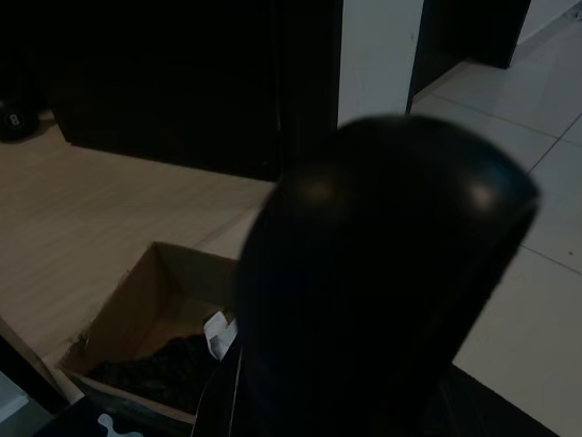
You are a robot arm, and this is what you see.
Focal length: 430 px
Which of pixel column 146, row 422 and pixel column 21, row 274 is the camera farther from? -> Pixel column 21, row 274.
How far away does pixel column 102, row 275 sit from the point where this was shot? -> 0.923 m.
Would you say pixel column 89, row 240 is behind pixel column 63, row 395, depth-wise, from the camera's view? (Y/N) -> Y.
